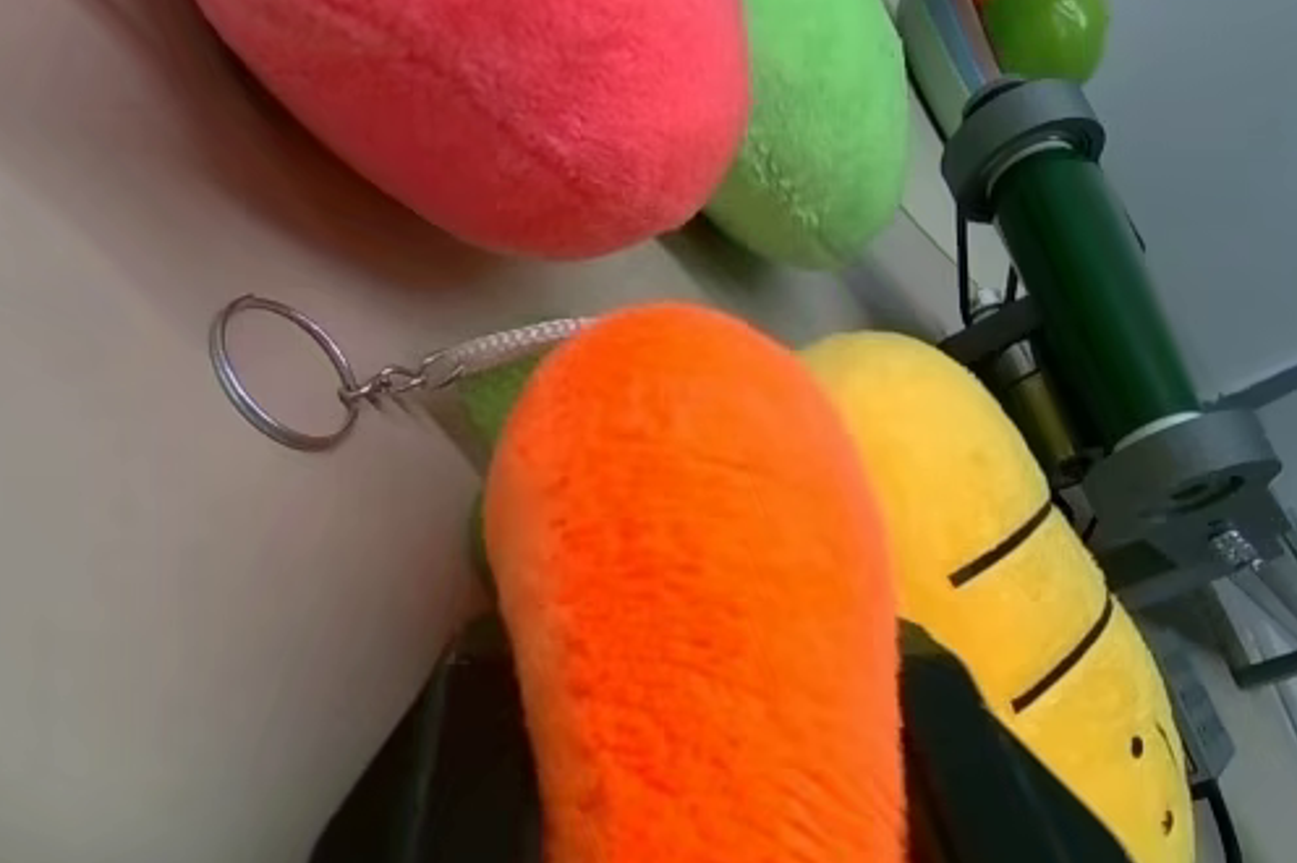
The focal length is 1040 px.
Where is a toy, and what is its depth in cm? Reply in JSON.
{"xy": [817, 181], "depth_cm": 20.2}
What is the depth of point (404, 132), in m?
0.111
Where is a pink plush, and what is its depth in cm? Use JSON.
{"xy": [542, 87], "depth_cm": 10.8}
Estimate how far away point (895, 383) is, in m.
0.156
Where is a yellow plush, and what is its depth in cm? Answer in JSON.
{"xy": [994, 574], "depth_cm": 14.5}
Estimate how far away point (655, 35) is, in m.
0.111
